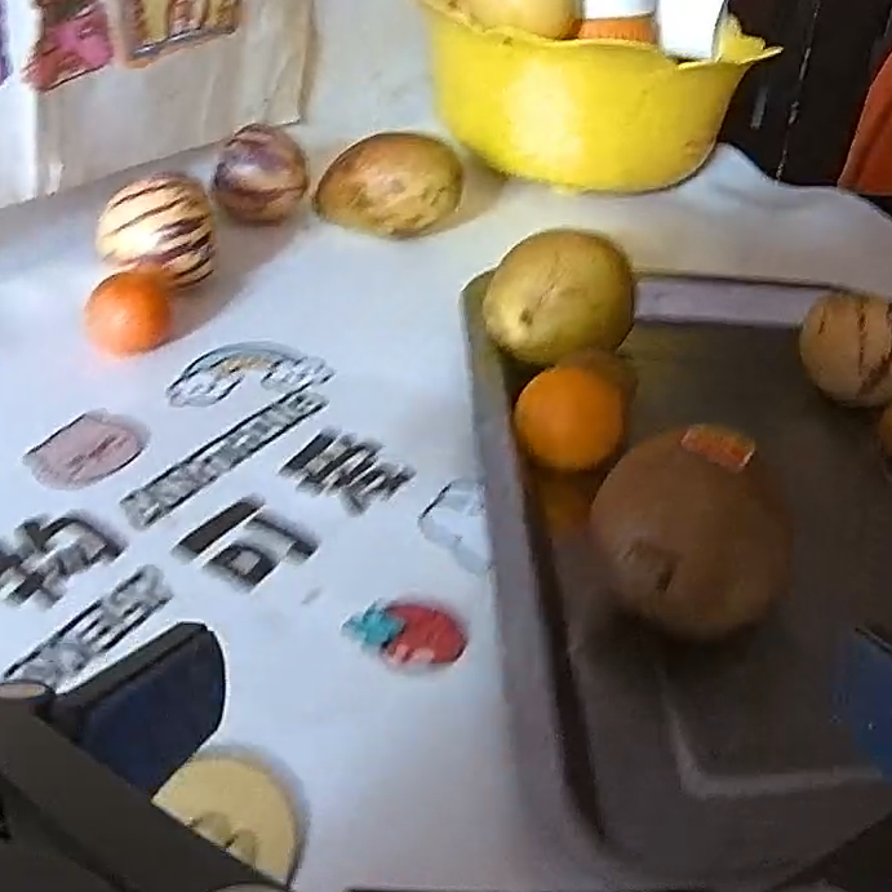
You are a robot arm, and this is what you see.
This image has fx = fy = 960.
Sharing only one half of the picture, left or right, which half would mostly leave out the brown kiwi?
=> left
A bar sliding in from the left side of the image would reach which one last, the pear or the striped melon?
=> the striped melon
Suppose the picture is mirrored top-to-bottom. Is the mottled yellow fruit located at (389, 181) then to the right or left of the pear?
=> left
To push the brown kiwi away from the striped melon, should I put my hand on the right or left side of the brown kiwi, as seen from the camera?
=> right
